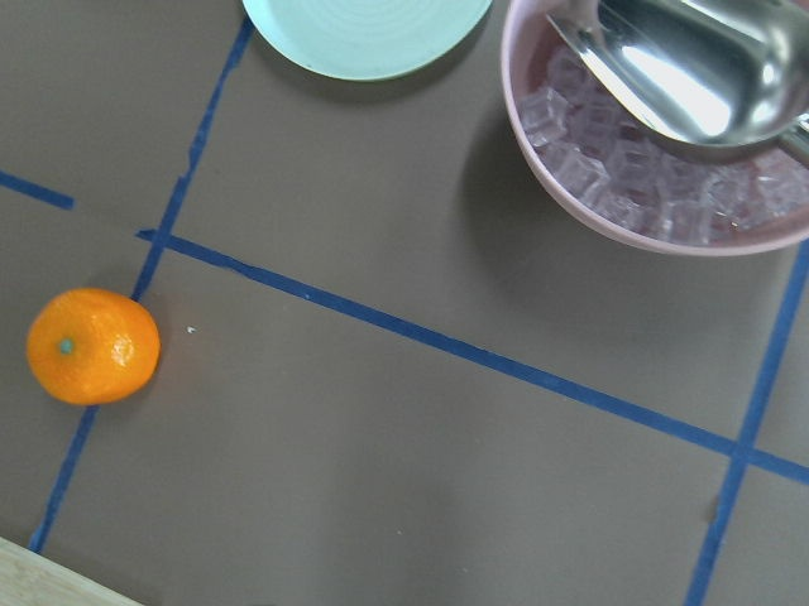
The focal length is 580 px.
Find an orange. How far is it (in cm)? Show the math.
Position in the image: (94, 340)
Edge pixels: (93, 288), (93, 403)
Span in the image = 403 − 288 = 115 px
Real span ≈ 7.4 cm
Distance = focal length × real span / span in the image = 580 × 7.4 / 115 = 37.3 cm
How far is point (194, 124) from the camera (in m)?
0.42
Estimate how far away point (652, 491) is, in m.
0.36
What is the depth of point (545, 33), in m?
0.33
